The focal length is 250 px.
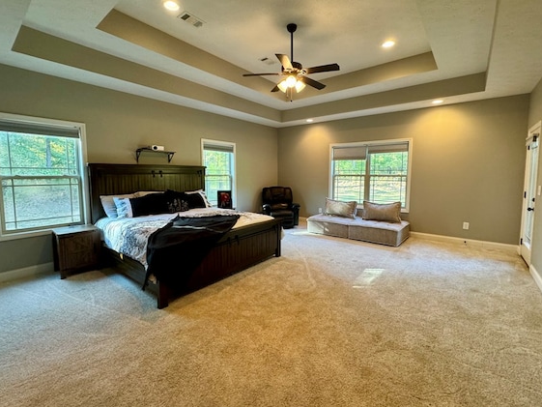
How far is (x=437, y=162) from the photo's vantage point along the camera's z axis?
195 inches

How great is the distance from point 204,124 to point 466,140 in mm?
5161

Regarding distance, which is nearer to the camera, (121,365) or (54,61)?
(121,365)

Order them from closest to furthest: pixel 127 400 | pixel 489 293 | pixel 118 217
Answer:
pixel 127 400 → pixel 489 293 → pixel 118 217

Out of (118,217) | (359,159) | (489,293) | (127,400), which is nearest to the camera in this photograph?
(127,400)

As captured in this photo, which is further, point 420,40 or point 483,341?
point 420,40

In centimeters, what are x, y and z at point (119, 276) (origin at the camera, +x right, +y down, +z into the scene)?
(-208, 99, 361)

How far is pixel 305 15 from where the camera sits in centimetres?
300

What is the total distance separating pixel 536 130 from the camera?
347 cm

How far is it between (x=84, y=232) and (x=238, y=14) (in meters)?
3.50

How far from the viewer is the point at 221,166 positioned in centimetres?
604

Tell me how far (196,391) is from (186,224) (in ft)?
6.32

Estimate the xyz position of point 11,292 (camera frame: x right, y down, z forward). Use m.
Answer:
(-3.04, 1.03, 3.11)

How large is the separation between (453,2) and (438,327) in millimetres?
3011

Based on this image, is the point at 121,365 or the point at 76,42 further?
the point at 76,42

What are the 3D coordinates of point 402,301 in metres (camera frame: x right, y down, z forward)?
(1.45, 1.07, 2.82)

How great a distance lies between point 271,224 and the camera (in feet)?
13.5

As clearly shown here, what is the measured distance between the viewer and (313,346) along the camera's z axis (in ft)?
6.98

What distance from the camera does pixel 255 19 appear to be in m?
3.10

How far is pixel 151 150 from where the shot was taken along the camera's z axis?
4.56m

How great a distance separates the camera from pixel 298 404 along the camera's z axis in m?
1.62

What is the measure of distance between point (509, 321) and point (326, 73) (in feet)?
14.8

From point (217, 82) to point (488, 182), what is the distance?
5.18 m
